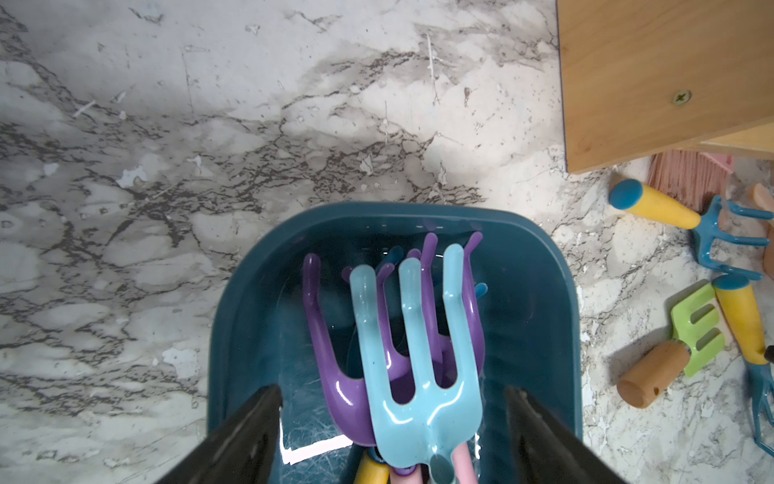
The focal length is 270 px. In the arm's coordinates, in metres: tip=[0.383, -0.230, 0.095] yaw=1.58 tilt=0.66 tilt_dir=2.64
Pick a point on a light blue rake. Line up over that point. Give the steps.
Light blue rake: at (419, 376)
Going straight down, the gripper lands at: (374, 380)
Gap right in the image ≈ 0.020 m
Gap up in the image ≈ -0.001 m
Image right, in the arm's axes = (cos(yaw), sin(yaw)) = (cos(1.58), sin(1.58)) = (-0.009, 1.000)
Image up, in the arm's axes = (-sin(yaw), cos(yaw)) = (-1.000, -0.009)
Move = gap right × image right + gap up × image up = 0.020 × (-0.009, 1.000) + (-0.001) × (-1.000, -0.009) = (0.001, 0.020) m
Target = tip + move = (0.383, -0.230) + (0.001, 0.020) = (0.384, -0.210) m
Length of the move = √(0.001² + 0.020²) = 0.02002 m
Lined up before the move (within 0.02 m)? 0.02002 ≥ 0.02, so no
